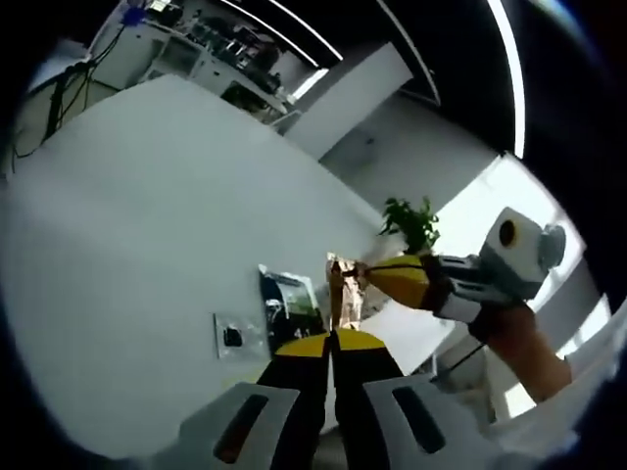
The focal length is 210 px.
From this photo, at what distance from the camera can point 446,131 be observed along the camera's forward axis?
7.883ft

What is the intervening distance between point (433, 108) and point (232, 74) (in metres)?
3.056

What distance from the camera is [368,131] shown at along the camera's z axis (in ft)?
10.789

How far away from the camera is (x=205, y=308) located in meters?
0.210

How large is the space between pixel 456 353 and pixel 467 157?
2426 mm

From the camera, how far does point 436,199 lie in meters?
2.363

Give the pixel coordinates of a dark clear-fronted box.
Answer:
(286, 305)

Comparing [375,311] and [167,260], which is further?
[375,311]

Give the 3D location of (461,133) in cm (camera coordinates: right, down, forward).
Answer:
(210.8, -148.8, 223.7)

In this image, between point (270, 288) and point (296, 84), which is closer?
point (270, 288)

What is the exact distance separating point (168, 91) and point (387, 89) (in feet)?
9.943

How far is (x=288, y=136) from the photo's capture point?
270.3 centimetres

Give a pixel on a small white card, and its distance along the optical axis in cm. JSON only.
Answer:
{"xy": [235, 338], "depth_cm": 21.3}

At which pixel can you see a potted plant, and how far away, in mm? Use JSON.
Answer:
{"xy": [411, 223], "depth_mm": 986}

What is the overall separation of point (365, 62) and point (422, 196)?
2038 mm

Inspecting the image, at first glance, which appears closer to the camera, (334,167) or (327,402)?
(327,402)

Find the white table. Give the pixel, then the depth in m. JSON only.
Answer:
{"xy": [147, 224], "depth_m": 0.207}

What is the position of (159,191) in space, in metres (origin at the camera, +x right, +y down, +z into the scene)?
(-0.251, -0.069, 0.252)

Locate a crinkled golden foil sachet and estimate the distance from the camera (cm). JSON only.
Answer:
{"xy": [342, 285], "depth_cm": 14.4}

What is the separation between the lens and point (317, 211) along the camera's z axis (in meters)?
0.692

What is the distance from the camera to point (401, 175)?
2.755 m

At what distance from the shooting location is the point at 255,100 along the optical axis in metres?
2.643
